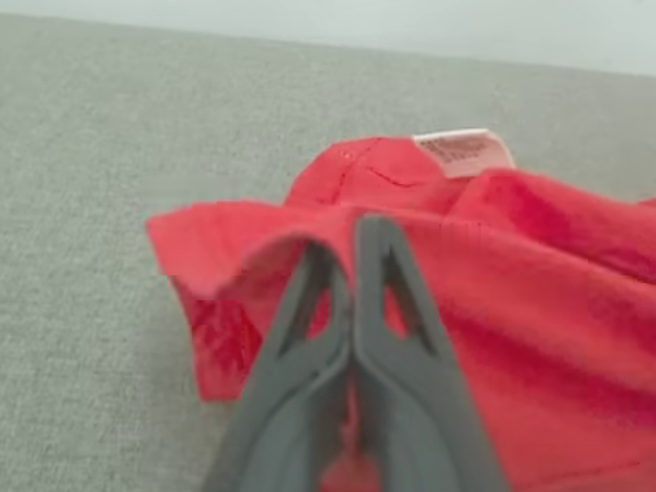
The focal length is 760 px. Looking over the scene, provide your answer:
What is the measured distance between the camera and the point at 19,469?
20.4cm

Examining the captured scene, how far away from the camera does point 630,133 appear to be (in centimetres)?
37.2

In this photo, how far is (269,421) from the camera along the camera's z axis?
0.075 meters

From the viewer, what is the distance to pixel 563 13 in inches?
22.98

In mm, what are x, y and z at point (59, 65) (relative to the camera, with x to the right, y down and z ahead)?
(-136, -91, 377)

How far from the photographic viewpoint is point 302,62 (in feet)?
1.340

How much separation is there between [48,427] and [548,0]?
1.659 feet

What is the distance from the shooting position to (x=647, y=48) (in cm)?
60.1

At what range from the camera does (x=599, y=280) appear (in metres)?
0.184

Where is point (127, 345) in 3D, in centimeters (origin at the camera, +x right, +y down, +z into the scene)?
(-6.2, 3.1, 23.6)

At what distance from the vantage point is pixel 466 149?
292mm

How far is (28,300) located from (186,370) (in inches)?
2.38

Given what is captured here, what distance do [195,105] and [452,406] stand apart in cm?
29.9

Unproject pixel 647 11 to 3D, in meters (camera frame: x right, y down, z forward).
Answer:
(0.254, -0.187, 0.583)

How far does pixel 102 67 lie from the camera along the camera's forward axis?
38.1cm
